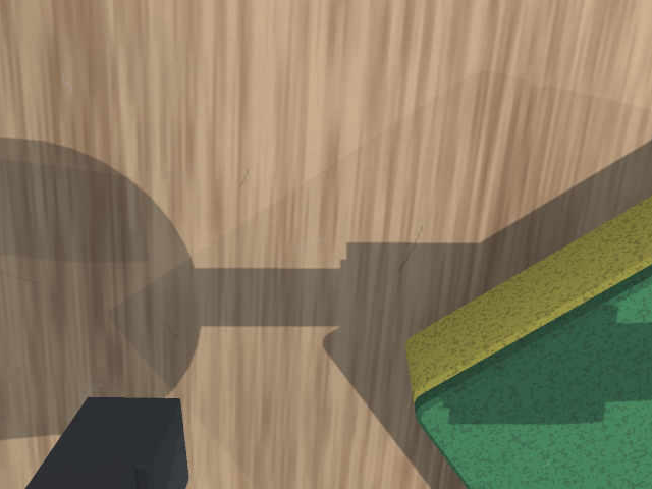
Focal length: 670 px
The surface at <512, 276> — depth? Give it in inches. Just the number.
6.6
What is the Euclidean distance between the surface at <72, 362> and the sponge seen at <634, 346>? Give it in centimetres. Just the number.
13.9
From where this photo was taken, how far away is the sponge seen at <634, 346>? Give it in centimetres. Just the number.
13.6
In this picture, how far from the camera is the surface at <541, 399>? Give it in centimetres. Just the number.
14.1
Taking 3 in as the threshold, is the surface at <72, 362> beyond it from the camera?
yes
